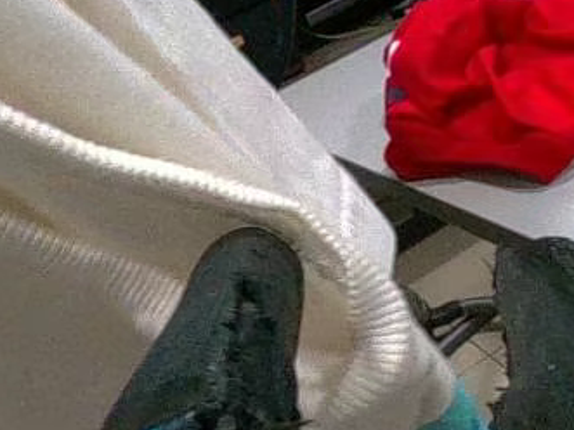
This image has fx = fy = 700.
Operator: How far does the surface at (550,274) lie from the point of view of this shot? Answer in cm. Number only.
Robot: 7.8
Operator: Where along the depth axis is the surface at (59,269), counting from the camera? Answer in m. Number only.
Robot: 0.113
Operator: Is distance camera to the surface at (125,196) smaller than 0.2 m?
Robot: Yes
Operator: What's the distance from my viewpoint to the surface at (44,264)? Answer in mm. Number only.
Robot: 113
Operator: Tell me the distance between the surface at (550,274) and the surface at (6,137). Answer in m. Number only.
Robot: 0.071
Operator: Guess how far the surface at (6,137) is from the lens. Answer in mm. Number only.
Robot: 93
